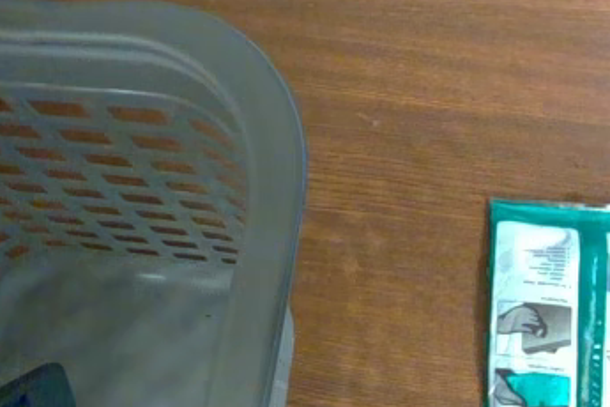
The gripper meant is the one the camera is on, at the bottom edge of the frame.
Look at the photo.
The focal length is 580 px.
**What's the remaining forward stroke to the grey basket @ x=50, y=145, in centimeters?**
Along where the gripper points, the separation between its tips and the grey basket @ x=50, y=145 is 18.4 cm.

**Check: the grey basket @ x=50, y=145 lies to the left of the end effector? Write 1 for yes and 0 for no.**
1

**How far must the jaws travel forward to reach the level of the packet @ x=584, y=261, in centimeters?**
Along the tool axis, the packet @ x=584, y=261 sits beyond the tool tip by 28.8 cm.

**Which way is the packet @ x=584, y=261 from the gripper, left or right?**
With respect to the fingers, the packet @ x=584, y=261 is located on the right.

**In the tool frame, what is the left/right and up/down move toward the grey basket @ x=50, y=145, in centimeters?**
The alignment correction needed for the grey basket @ x=50, y=145 in the gripper's frame is 14.8 cm to the left and 2.9 cm down.

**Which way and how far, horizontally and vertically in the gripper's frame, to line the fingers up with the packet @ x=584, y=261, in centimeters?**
In the tool frame, pointing the fingers straight at the packet @ x=584, y=261 calls for a shift of 16.5 cm to the right and 16.1 cm down.

